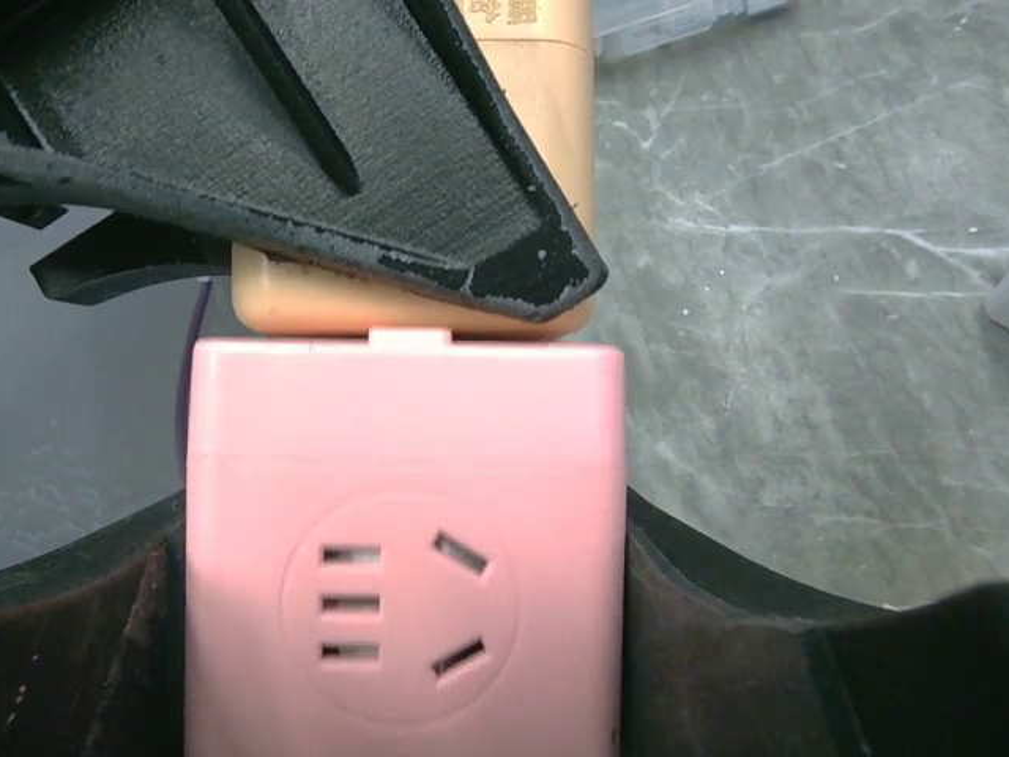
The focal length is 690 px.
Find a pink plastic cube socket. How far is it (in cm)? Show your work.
Pixel: (409, 456)
Endpoints: (188, 543), (623, 543)
Size in the image = 623 − 188 = 435 px
True size ≈ 5.6 cm
Distance from the camera = focal length × true size / size in the image = 690 × 5.6 / 435 = 8.9 cm
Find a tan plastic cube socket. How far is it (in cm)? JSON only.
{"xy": [298, 300], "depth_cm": 9.2}
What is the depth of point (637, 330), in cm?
34.9
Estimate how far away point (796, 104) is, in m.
0.337
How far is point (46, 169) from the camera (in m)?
0.083
